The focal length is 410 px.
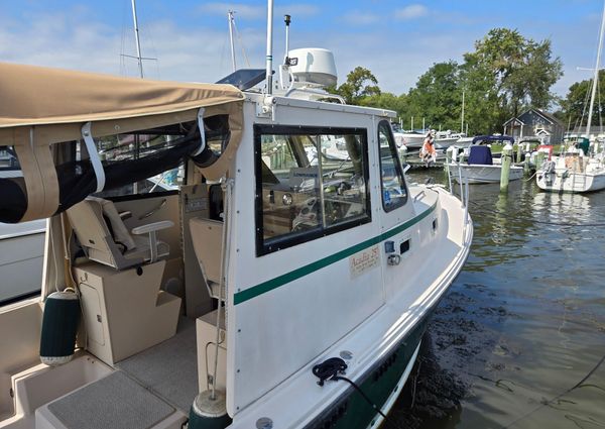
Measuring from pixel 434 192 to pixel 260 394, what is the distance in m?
3.79

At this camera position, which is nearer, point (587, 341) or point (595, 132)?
point (587, 341)

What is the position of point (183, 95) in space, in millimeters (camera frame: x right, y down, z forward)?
(-489, -487, 1688)

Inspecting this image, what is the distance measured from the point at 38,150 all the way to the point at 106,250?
5.46 ft

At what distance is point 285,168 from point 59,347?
1.99 meters

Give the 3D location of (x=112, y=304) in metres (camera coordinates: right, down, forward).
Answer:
(-1.30, 0.61, 2.82)

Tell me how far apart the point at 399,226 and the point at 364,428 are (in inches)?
59.1

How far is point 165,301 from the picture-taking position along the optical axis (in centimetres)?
317

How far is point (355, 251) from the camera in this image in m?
2.73

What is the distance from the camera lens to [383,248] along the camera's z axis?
3.06 m

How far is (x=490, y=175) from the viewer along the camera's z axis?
18703 mm

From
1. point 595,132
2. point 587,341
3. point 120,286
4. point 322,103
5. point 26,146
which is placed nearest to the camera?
point 26,146

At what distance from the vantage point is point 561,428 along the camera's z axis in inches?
141

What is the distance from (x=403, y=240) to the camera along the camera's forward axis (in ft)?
11.3

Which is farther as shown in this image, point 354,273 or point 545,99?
point 545,99

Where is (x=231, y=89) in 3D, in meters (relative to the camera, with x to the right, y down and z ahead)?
(-0.33, -0.57, 1.89)

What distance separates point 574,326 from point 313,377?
15.3 feet

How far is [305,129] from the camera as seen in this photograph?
233 centimetres

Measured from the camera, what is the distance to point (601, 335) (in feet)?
16.7

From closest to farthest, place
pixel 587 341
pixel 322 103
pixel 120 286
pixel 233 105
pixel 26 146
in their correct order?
pixel 26 146 → pixel 233 105 → pixel 322 103 → pixel 120 286 → pixel 587 341

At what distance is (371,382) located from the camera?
8.61ft

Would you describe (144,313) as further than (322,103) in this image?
Yes

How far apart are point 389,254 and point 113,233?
6.67 ft
